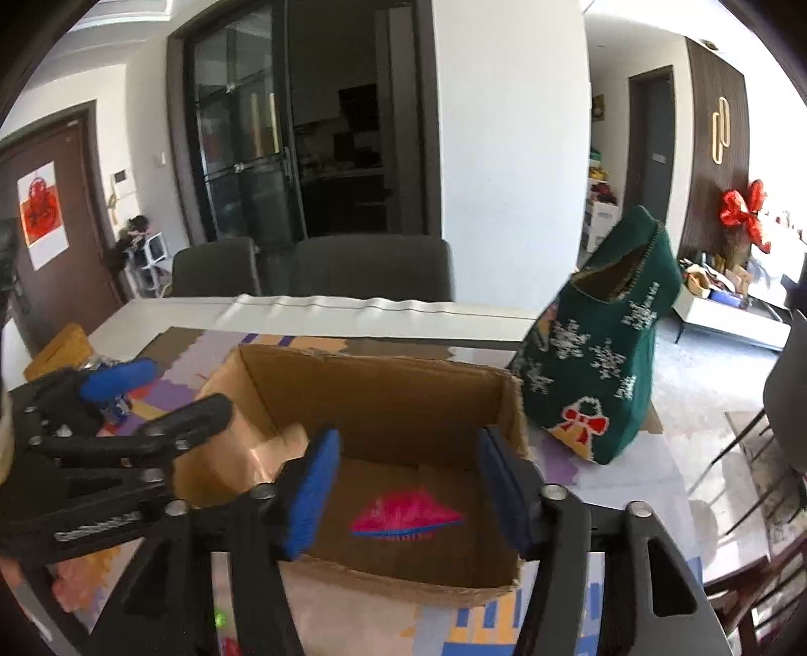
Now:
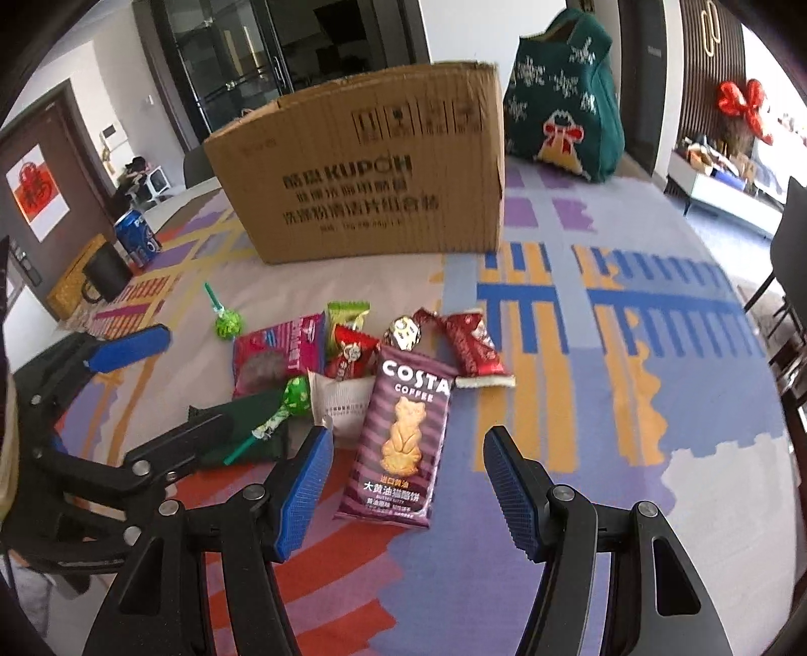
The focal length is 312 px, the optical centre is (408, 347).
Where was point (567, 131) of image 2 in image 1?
[590, 420]
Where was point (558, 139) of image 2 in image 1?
[577, 426]
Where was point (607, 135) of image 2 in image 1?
[634, 418]
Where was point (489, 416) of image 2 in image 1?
out of view
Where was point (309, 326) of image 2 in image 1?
out of view
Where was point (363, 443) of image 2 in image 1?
out of view
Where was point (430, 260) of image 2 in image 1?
[405, 609]
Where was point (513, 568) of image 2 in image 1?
out of view
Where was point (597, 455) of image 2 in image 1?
out of view
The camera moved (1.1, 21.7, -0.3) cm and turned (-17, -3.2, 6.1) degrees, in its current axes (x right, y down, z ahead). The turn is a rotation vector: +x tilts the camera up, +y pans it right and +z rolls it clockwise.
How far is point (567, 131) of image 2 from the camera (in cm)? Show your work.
In image 1: (590, 420)
Lens distortion: too large to triangulate
Estimated depth ≈ 25.2 cm
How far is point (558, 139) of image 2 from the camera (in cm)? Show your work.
In image 1: (577, 426)
Lens distortion: too large to triangulate
Estimated depth ≈ 26.5 cm
